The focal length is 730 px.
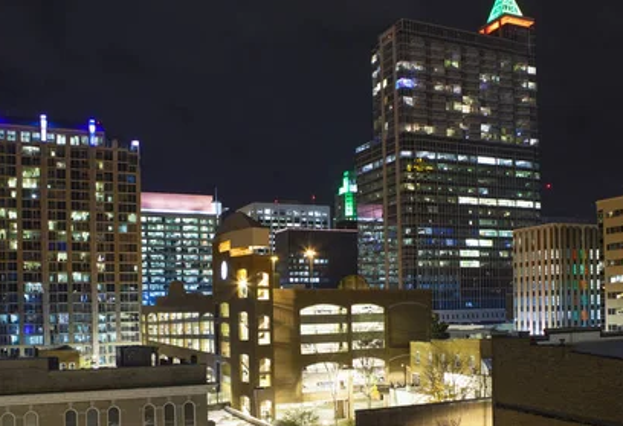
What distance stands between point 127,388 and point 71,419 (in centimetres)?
356

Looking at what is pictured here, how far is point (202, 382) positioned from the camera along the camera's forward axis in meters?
46.7

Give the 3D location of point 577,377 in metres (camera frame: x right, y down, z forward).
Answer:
(13.24, 8.19, 36.43)

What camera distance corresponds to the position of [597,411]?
35316 millimetres

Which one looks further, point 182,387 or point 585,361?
point 182,387

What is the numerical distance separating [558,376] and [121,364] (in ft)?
90.1

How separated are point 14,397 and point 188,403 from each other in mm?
10205

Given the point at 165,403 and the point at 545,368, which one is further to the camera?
the point at 165,403

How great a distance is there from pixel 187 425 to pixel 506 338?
799 inches

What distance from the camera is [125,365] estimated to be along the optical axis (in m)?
47.5

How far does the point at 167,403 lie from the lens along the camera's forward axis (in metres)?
45.7

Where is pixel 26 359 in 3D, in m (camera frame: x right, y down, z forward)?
(-16.79, 8.63, 43.39)

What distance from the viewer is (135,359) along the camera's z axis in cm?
4861

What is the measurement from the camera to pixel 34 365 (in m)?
42.9

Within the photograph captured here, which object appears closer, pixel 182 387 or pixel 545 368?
pixel 545 368

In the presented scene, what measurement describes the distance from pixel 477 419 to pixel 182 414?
23284 millimetres

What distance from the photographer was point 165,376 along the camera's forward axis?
46.0 m

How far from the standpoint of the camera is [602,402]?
3499cm

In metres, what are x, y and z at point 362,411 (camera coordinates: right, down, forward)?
(3.68, 14.26, 52.88)

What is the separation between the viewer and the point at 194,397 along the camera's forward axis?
46.3 metres

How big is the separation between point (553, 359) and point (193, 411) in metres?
22.2
